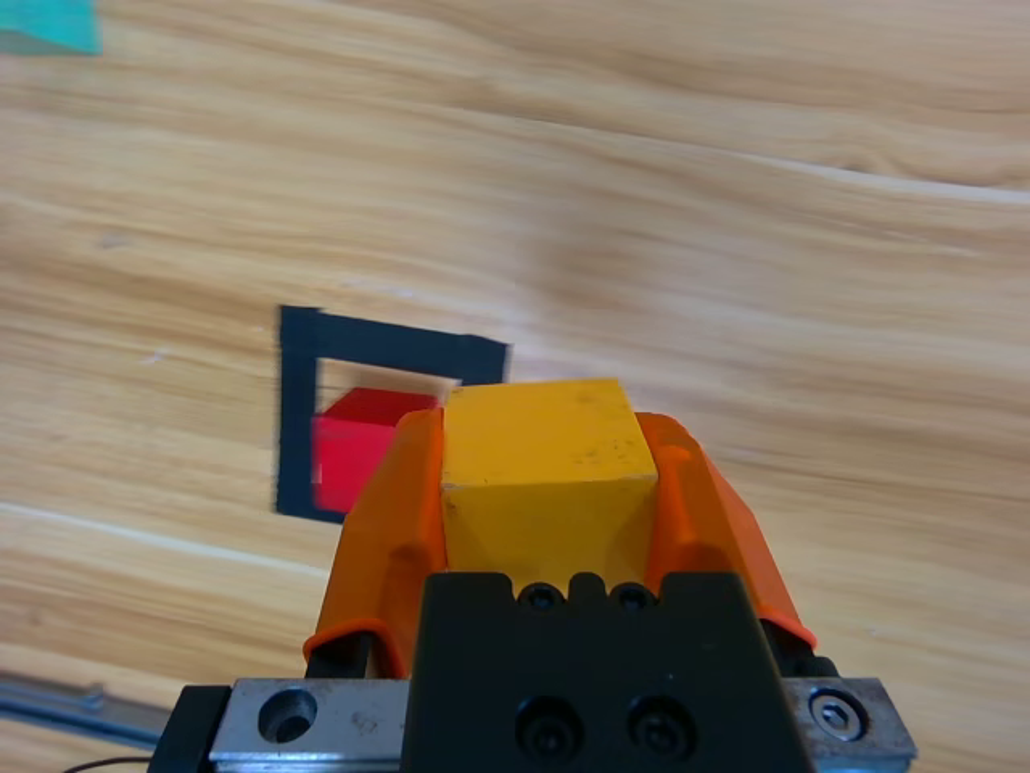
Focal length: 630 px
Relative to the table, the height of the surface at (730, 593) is 0.188 m.
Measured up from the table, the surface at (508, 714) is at 0.208 m.
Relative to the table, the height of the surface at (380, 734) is 0.206 m.
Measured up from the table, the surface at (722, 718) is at 0.206 m.
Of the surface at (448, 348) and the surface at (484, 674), the surface at (448, 348) is lower.
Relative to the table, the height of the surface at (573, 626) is 0.196 m.
